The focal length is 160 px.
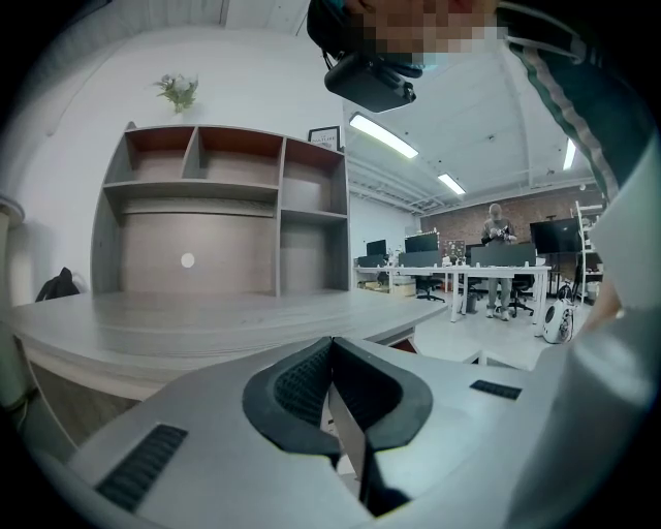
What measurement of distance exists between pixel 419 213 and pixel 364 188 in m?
2.355

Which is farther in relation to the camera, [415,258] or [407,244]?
[407,244]

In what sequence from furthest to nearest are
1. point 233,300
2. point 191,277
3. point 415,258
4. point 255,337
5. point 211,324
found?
point 415,258, point 191,277, point 233,300, point 211,324, point 255,337

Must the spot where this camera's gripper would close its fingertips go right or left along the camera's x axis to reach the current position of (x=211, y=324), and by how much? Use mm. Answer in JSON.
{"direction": "left", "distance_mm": 199}

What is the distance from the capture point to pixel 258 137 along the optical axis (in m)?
0.446

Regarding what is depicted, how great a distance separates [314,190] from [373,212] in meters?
3.893

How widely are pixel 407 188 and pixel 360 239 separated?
178.4 centimetres

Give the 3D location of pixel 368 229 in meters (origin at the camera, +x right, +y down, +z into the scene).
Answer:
(1.044, -0.894, 4.088)

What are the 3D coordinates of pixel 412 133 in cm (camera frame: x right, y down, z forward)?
(134.4, -209.5, 191.3)

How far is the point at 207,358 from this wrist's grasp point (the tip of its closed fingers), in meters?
0.142

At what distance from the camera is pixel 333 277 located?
662 millimetres

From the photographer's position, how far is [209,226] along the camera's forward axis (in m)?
0.466

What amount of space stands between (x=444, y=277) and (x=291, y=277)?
5112 mm

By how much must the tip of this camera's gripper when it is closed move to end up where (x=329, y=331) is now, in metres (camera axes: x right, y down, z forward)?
(-0.007, 0.044, 0.101)

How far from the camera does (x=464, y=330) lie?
153.1 cm

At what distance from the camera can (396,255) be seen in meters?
2.937

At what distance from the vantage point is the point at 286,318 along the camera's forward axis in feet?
0.861

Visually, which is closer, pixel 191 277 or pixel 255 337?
pixel 255 337

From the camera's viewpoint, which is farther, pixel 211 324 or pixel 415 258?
pixel 415 258

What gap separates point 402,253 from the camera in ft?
8.629

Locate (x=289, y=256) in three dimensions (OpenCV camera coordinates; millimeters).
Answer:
(-158, -24, 604)

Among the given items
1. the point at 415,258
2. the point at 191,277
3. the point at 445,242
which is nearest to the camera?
the point at 191,277

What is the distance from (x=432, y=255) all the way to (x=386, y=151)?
2014 mm

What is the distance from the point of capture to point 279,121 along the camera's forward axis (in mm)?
574

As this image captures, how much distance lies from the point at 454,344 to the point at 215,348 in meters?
1.995

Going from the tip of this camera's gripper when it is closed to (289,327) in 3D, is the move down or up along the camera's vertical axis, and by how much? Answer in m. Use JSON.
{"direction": "down", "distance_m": 0.045}

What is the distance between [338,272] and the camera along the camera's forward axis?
63.0cm
